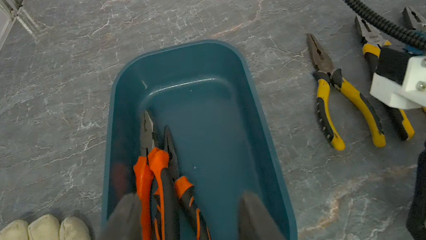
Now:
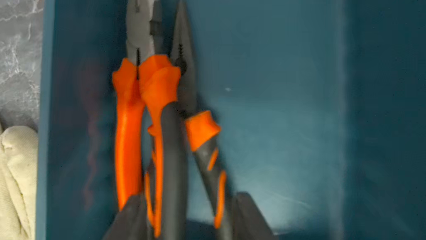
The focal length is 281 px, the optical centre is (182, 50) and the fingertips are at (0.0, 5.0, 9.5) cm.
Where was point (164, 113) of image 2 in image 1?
[162, 174]
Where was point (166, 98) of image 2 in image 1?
[162, 165]
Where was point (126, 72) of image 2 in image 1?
[140, 162]
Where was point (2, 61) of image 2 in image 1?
[62, 182]
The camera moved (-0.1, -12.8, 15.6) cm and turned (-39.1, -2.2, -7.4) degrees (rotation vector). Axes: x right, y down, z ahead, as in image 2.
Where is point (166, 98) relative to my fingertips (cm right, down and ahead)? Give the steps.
Match in image 1: (162, 165)
Lens distortion: small, but non-square pixels can throw off triangulation
Depth by eye ≈ 15.3 cm
Right of the camera ≈ -0.9 cm
Down from the camera ≈ 2.4 cm
From the fingertips = (right, down, depth) − fingertips = (-0.9, 2.4, 15.3) − (0.0, 5.0, 9.5) = (-0.9, -2.6, 5.8) cm
Between the fingers? no
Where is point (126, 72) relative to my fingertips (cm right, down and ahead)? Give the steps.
Match in image 1: (140, 162)
Lens distortion: small, but non-square pixels can throw off triangulation
Depth by eye ≈ 16.7 cm
Right of the camera = (x − centre x) × depth ÷ focal length = (126 − 182) × 16.7 ÷ 281 = -3.3 cm
Down from the camera = (y − centre y) × depth ÷ focal length = (72 − 50) × 16.7 ÷ 281 = 1.3 cm
From the fingertips = (right, down, depth) − fingertips = (-3.3, 1.3, 16.7) − (0.0, 5.0, 9.5) = (-3.3, -3.7, 7.2) cm
Between the fingers? no
